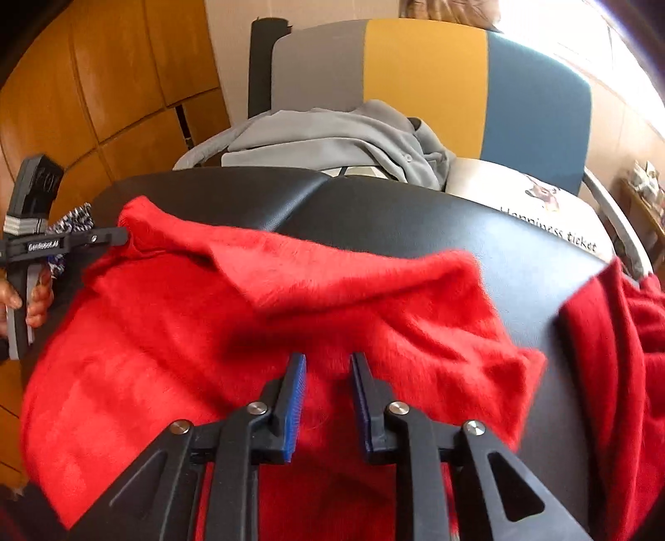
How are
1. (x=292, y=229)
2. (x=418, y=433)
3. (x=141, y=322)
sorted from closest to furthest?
(x=418, y=433) < (x=141, y=322) < (x=292, y=229)

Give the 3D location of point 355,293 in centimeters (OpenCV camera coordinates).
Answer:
(1.5, 0.2, 13.8)

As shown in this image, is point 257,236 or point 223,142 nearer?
point 257,236

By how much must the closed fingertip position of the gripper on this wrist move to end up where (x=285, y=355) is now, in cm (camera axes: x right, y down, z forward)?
(-2.5, 0.0, 0.9)

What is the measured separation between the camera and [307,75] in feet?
2.171

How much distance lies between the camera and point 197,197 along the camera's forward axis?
34.3 centimetres

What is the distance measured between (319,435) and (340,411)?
0.017 meters

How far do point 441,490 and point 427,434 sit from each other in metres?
0.021

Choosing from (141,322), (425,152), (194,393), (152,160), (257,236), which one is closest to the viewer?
(194,393)

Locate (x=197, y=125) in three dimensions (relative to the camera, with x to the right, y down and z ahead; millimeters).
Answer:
(-701, -882, 1025)

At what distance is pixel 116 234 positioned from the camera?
20.1 centimetres

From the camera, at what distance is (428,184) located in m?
0.551

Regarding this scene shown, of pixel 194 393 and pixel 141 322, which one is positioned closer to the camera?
pixel 194 393

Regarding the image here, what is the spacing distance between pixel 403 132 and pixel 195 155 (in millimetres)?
601

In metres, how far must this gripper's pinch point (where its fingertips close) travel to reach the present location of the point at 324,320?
0.023

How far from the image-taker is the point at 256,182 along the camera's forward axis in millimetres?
341

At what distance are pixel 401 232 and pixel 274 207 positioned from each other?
0.496 ft

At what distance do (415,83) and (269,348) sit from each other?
807 mm

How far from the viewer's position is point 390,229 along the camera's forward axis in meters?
0.240

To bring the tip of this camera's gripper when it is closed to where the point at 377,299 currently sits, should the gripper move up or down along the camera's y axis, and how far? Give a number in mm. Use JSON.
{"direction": "up", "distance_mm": 31}

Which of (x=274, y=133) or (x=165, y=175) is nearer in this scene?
(x=165, y=175)

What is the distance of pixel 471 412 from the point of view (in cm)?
10.1

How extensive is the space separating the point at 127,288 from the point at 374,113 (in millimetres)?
706

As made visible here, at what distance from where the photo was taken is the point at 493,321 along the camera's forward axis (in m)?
0.140

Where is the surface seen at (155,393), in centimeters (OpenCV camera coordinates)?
(-10.8, 6.5, 12.4)

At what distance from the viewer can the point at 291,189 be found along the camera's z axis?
0.312 metres

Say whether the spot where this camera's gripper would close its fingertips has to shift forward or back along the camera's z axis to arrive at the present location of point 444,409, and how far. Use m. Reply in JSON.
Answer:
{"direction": "back", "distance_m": 0.022}
